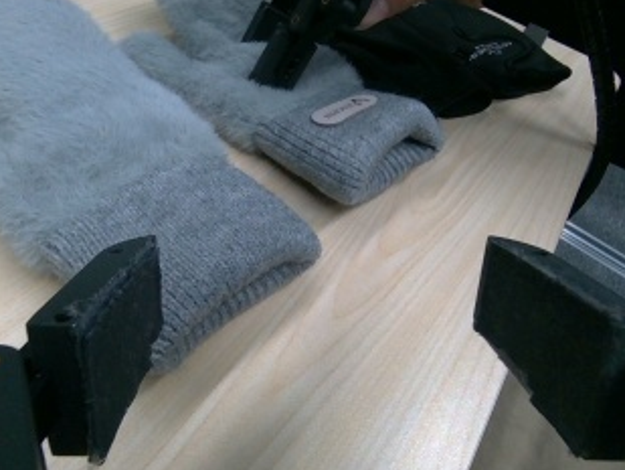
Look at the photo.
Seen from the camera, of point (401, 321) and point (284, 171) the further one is point (284, 171).
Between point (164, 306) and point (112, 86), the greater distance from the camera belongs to point (112, 86).
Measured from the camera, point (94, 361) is 2.5 inches away.
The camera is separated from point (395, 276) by 7.9 inches.
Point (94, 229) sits 5.8 inches from the camera.
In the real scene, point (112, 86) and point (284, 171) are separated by 3.5 inches, point to point.
